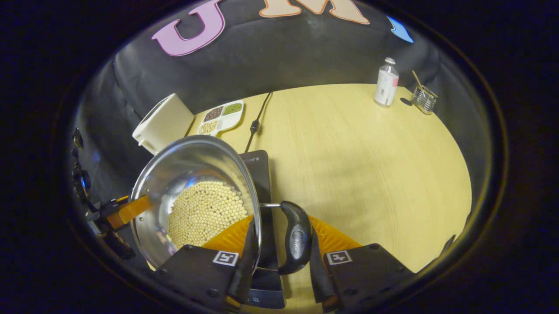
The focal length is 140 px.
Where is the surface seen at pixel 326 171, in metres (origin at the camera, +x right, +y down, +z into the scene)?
(0.090, 0.024, 0.261)

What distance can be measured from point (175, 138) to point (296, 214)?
1.473 feet

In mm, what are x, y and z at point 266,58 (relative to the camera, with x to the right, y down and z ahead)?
(-44, -371, 334)

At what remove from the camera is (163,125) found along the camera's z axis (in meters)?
0.300

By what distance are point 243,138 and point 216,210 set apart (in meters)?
0.227

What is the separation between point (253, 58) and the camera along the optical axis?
33.0 centimetres

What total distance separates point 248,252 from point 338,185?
21.0 cm

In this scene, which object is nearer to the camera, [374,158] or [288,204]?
[288,204]

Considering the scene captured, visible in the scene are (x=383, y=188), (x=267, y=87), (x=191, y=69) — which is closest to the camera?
(x=383, y=188)

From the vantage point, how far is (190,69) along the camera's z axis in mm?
295

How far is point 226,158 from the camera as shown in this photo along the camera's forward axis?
165 millimetres

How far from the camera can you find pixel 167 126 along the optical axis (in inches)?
12.44

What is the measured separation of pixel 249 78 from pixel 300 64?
0.184 m

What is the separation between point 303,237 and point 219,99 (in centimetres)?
55.0

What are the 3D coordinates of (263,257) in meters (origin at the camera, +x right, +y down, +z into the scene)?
(-0.023, 0.153, 0.151)

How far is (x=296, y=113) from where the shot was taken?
1.217 ft

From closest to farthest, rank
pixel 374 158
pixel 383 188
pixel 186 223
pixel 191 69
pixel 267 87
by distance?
1. pixel 186 223
2. pixel 383 188
3. pixel 374 158
4. pixel 191 69
5. pixel 267 87

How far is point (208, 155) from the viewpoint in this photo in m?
0.185

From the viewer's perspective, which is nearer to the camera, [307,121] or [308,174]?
[308,174]

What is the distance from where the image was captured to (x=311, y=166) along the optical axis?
0.895 ft

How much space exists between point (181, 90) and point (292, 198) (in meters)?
0.558

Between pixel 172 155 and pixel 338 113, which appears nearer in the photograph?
pixel 172 155

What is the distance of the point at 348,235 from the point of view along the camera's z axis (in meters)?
0.183
